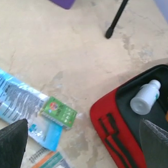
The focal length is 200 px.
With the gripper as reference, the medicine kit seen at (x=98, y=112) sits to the right.
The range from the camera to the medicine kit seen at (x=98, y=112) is 0.369 m.
